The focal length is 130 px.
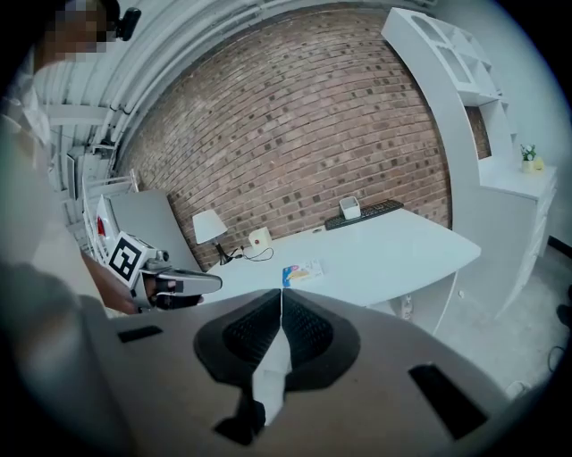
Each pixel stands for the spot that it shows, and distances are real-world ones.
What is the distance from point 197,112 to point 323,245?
4.339 feet

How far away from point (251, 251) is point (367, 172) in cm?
88.2

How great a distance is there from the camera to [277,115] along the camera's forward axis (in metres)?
0.707

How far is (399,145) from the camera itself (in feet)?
2.000

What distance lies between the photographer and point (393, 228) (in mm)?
456

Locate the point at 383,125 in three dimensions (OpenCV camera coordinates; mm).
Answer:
(592, -593, 599)

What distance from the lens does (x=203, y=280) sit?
0.193 meters

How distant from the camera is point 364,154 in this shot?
682 millimetres

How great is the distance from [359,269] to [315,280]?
0.440ft

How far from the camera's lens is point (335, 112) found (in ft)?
2.101

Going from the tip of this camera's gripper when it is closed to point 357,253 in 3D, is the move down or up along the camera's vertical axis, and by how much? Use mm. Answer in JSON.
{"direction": "down", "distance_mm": 47}

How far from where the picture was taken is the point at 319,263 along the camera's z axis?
17.02 inches

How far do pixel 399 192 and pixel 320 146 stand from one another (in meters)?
0.568

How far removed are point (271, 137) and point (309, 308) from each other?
35.70 inches

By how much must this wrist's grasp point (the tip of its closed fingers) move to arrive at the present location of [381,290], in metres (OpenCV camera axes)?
(0.228, 0.100, 0.149)

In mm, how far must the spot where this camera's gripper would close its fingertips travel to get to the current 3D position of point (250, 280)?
474

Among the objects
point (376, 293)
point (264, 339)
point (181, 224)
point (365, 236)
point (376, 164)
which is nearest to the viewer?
point (264, 339)

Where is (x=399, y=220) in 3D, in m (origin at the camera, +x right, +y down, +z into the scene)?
(0.501, -0.018, 0.489)

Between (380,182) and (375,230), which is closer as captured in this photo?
(375,230)

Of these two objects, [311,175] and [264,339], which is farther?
[311,175]

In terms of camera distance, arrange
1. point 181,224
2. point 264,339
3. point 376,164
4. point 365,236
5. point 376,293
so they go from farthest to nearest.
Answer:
1. point 181,224
2. point 376,164
3. point 365,236
4. point 376,293
5. point 264,339

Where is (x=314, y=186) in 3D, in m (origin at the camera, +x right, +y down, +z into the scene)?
(0.176, -0.231, 0.796)

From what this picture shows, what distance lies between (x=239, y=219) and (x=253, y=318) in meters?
0.955

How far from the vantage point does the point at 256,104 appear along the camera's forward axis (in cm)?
70.4

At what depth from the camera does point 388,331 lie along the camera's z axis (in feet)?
0.137

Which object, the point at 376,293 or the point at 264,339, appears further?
the point at 376,293

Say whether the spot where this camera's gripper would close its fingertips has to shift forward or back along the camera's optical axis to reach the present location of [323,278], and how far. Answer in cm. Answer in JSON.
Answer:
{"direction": "forward", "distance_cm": 28.0}
